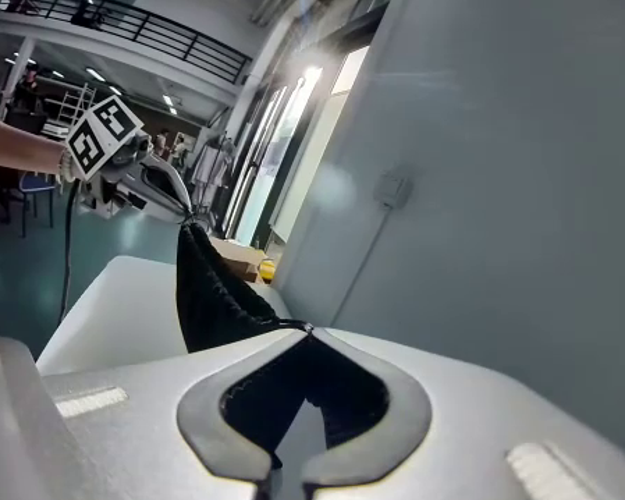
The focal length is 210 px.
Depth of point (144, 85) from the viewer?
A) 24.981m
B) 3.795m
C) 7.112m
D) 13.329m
B
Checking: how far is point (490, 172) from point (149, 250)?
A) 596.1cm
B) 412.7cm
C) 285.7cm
C
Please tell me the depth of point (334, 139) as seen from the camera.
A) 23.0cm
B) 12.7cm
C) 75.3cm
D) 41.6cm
C
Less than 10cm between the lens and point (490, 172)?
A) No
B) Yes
A
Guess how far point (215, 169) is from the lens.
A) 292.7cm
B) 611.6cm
A
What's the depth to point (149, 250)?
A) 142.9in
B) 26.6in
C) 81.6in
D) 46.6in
C
